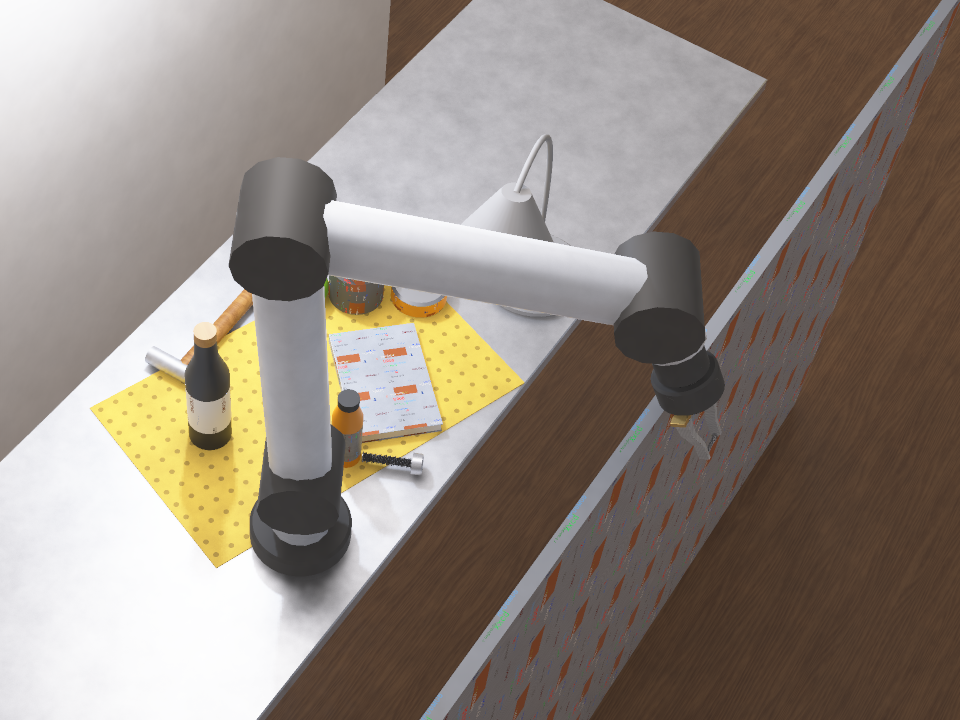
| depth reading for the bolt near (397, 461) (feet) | 7.7 |
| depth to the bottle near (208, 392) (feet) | 7.4 |
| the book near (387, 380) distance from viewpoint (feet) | 8.0 |
